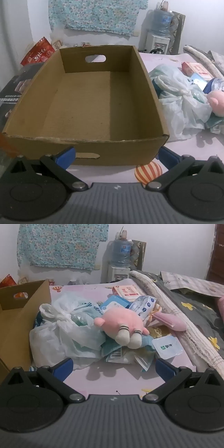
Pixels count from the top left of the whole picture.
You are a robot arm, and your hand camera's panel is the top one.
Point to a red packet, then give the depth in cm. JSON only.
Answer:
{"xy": [38, 52], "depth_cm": 115.6}

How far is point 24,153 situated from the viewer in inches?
8.18

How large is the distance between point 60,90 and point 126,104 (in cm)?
23.3

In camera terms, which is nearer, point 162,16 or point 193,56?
point 193,56

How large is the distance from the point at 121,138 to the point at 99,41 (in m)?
1.82

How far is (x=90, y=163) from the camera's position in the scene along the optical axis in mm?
243

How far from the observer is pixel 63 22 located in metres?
1.39

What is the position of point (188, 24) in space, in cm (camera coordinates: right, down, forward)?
(115.4, -138.1, 139.4)

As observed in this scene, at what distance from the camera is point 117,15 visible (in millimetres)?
1415

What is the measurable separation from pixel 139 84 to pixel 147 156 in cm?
18.3

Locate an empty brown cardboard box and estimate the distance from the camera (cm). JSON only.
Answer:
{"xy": [84, 103], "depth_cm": 37.4}

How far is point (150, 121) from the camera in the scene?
23.3cm

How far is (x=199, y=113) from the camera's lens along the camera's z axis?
10.63 inches

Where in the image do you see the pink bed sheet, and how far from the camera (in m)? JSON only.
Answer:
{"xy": [210, 151], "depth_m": 0.268}

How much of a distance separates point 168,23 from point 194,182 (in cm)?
191.4

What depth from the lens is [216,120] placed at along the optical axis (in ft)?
0.91

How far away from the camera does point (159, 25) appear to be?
1.36m

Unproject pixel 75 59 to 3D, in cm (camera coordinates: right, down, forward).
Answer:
(-14.1, -20.3, 45.3)

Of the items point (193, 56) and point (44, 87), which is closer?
point (44, 87)

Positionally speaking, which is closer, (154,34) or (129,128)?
(129,128)
